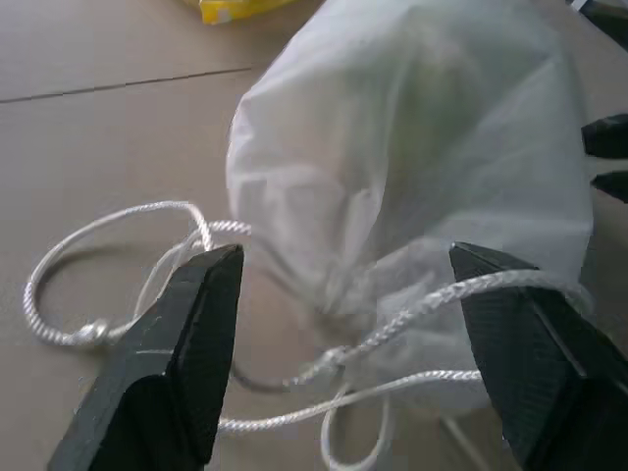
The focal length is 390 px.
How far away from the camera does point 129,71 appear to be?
0.694 ft

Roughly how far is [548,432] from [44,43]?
0.861 feet

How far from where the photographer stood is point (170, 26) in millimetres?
246

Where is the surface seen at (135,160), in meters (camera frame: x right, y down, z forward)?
(-0.083, -0.036, 0.180)

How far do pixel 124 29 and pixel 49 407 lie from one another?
0.211 m

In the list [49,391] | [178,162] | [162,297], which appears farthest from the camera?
[178,162]

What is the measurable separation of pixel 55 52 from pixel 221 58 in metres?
0.091

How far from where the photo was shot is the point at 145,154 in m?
0.184

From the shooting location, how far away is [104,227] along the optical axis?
15.5cm

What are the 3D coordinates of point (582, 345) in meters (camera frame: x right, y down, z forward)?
(0.043, 0.018, 0.062)

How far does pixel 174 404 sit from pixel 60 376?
8.6 cm

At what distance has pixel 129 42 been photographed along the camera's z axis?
8.84 inches

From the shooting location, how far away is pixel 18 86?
0.179 m

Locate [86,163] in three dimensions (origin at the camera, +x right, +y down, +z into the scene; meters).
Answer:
(-0.100, -0.033, 0.169)

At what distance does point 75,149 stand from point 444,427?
7.84 inches

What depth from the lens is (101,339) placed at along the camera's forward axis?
0.434 feet

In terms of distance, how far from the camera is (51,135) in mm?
171

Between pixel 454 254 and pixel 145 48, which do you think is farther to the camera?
pixel 145 48

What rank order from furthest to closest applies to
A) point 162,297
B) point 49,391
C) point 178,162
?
point 178,162, point 49,391, point 162,297

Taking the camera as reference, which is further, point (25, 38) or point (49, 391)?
point (25, 38)

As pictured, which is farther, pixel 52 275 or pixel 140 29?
pixel 140 29

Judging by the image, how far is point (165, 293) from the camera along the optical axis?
2.91 inches
